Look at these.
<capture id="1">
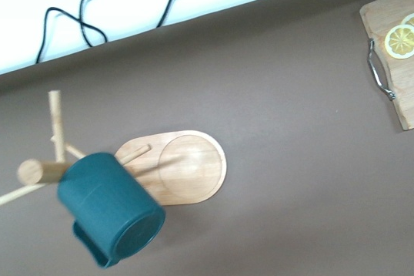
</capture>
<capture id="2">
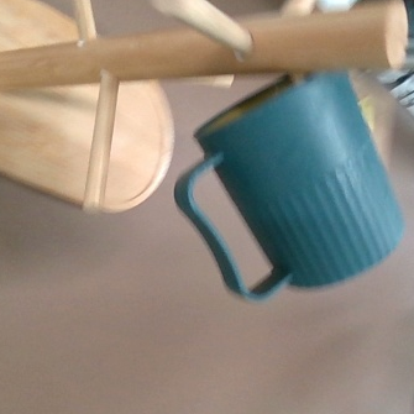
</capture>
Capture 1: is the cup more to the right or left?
Left

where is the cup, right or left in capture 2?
Right

